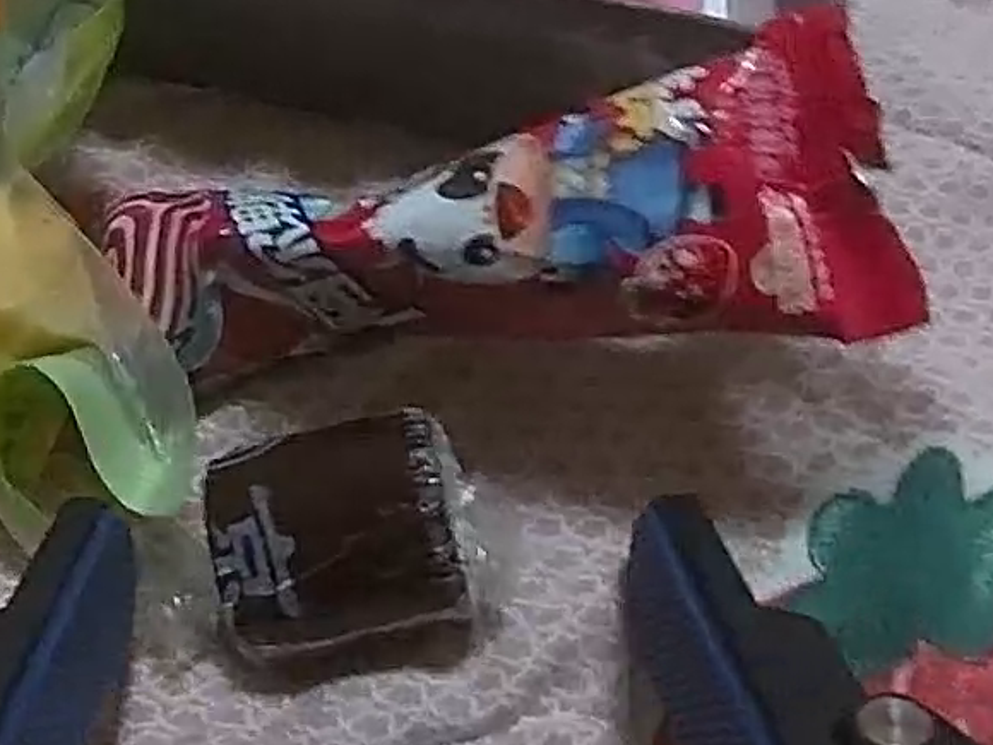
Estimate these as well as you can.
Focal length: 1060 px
Operator: Along the horizontal axis of the image, is the red candy packet left or right of the brown wrapped cake?
Robot: right
Operator: how far and which way, in camera directions (left/right, up/down, forward/back), is the dark shallow box at pixel <452, 35> from the brown wrapped cake at pixel <341, 540>? Give it in millimetres.
Robot: right: 14 millimetres, up: 62 millimetres, forward: 37 millimetres
Operator: Would the gripper, opening to 42 millimetres, be too small for the brown wrapped cake? Yes or no?
Robot: no
Operator: To head to the red candy packet, should the dark shallow box at pixel <452, 35> move down or up in the image?
Robot: down
